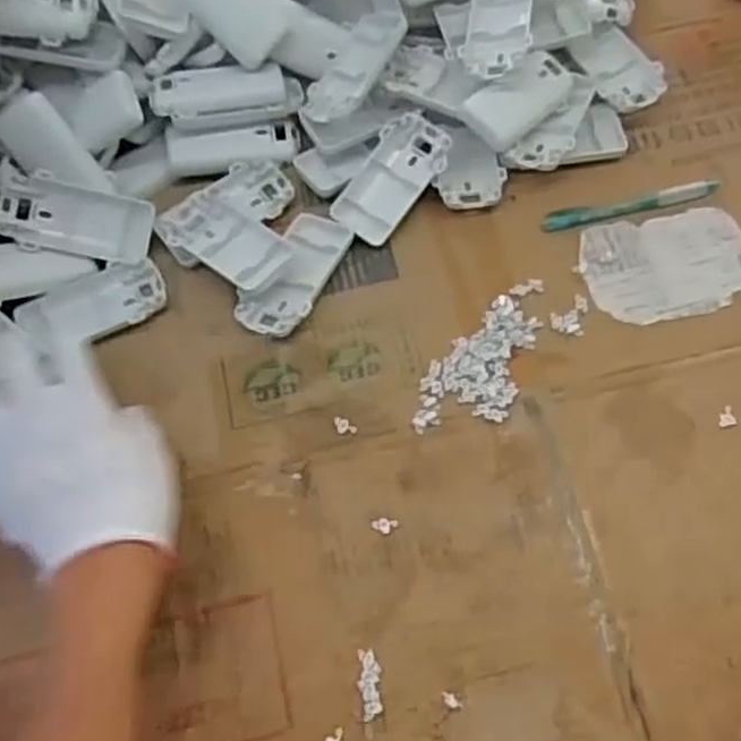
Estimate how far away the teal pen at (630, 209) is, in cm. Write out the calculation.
Edge pixels: (542, 224), (718, 188)
Actual size across the line of sight: about 12.8 cm
Size in the image = sqrt((718 - 542)^2 + (224 - 188)^2) = 180 px
Focal length: about 840 px
Distance from the camera = focal length * actual size / size in the image = 840 * 12.8 / 180 = 59.7 cm
